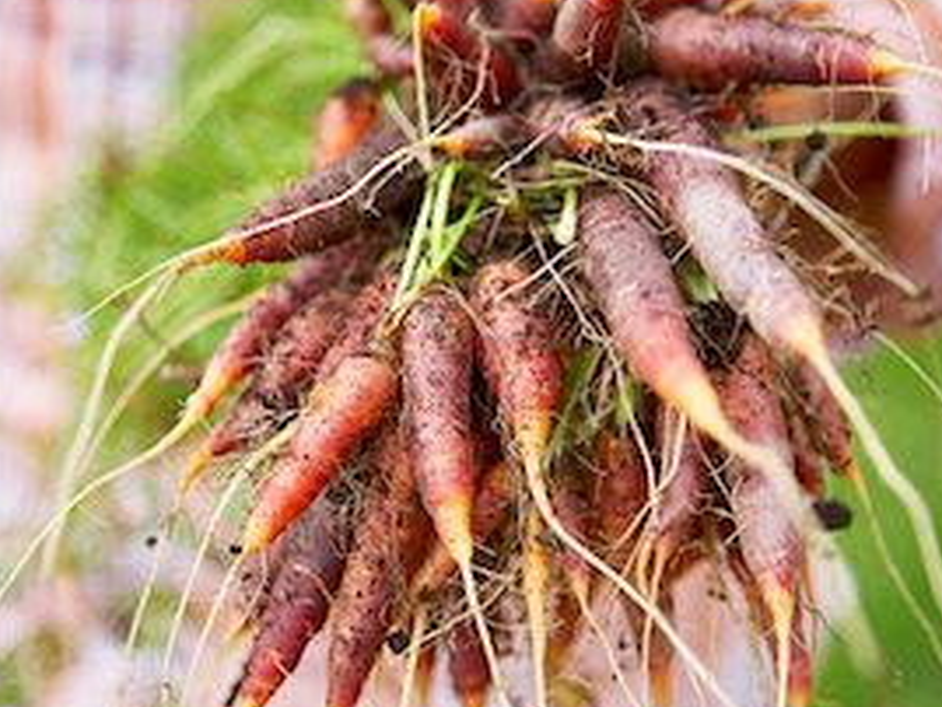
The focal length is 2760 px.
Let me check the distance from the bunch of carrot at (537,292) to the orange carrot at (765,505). 8.2 centimetres
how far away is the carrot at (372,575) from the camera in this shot 72.9 centimetres
